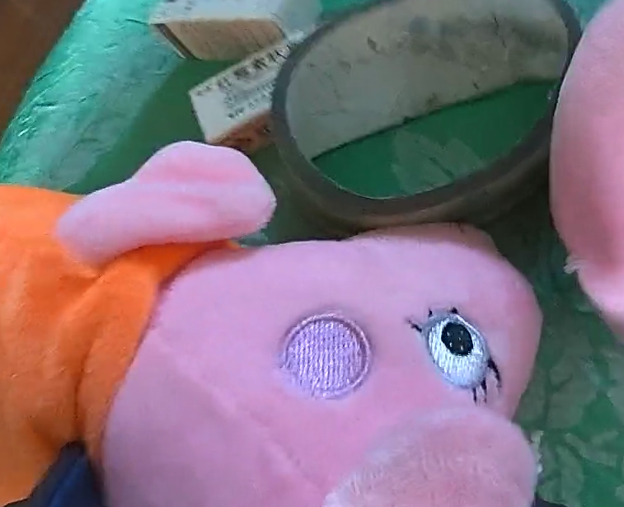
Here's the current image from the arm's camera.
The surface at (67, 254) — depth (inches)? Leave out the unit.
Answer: 4.2
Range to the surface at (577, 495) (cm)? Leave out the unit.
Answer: 11.9
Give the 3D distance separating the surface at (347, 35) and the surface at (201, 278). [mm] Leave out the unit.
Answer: 98
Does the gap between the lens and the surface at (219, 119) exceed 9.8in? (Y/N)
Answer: N
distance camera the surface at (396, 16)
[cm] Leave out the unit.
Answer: 15.4
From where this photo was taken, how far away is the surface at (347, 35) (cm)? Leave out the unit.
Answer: 15.5
